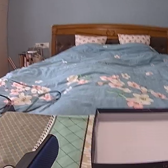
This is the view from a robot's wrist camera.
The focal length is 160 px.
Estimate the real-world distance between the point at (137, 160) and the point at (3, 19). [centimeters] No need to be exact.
302 cm
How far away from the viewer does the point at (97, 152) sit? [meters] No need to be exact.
0.29 m
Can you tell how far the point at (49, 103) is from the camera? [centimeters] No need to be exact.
75 cm
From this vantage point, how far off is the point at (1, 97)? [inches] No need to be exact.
31 in
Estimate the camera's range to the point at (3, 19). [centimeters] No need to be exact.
249 cm
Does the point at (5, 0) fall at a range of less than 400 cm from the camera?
yep
